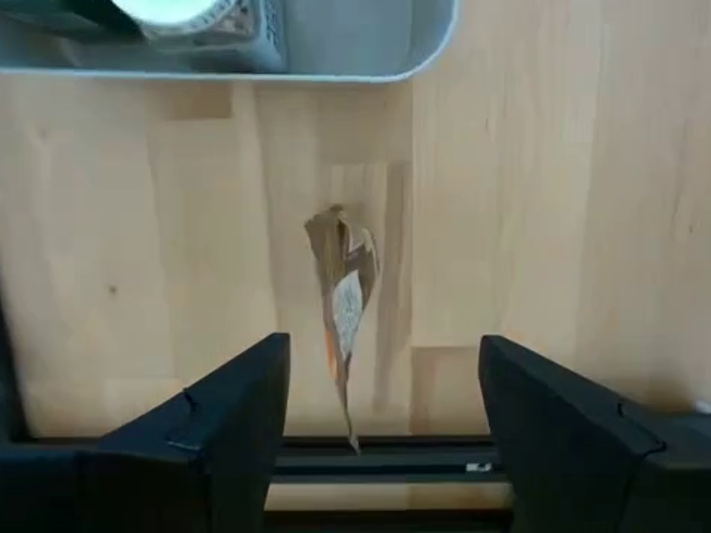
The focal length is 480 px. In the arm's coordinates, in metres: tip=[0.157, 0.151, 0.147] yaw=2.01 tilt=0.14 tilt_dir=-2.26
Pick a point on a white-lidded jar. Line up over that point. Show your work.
White-lidded jar: at (224, 31)
Where the gripper would land: (375, 245)
Offset right in the image ~ -0.051 m
Offset up in the image ~ 0.085 m
Image right, in the arm's axes = (cos(yaw), sin(yaw)) = (cos(2.01), sin(2.01)) = (-0.425, 0.905)
Image up, in the arm's axes = (-sin(yaw), cos(yaw)) = (-0.905, -0.425)
Move = offset right * image right + offset up * image up = -0.051 * (-0.425, 0.905) + 0.085 * (-0.905, -0.425) = (-0.055, -0.082) m
Goal = tip + move = (0.157, 0.151) + (-0.055, -0.082) = (0.102, 0.069) m
Length of the move = sqrt((-0.055)**2 + (-0.082)**2) = 0.099 m
Already lined up (within 0.02 m)? 0.099 >= 0.02, so no
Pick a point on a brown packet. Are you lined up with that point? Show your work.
Brown packet: at (350, 264)
Where the gripper would land: (375, 245)
Offset right in the image ~ -0.012 m
Offset up in the image ~ -0.001 m
Image right, in the arm's axes = (cos(yaw), sin(yaw)) = (cos(2.01), sin(2.01)) = (-0.425, 0.905)
Image up, in the arm's axes = (-sin(yaw), cos(yaw)) = (-0.905, -0.425)
Move = offset right * image right + offset up * image up = -0.012 * (-0.425, 0.905) + (-0.001) * (-0.905, -0.425) = (0.006, -0.010) m
Goal = tip + move = (0.157, 0.151) + (0.006, -0.010) = (0.163, 0.141) m
Length of the move = sqrt(0.006**2 + (-0.010)**2) = 0.012 m
Lined up (within 0.02 m)? 0.012 < 0.02, so yes
